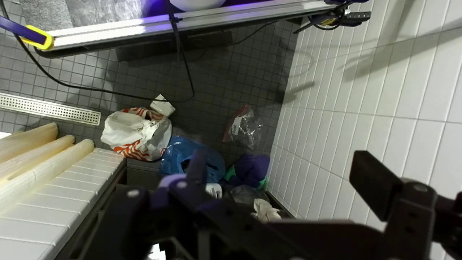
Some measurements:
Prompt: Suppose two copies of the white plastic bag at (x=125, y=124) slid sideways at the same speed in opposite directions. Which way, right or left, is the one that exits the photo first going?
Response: left

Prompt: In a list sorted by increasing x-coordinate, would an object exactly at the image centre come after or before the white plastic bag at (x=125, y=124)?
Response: after

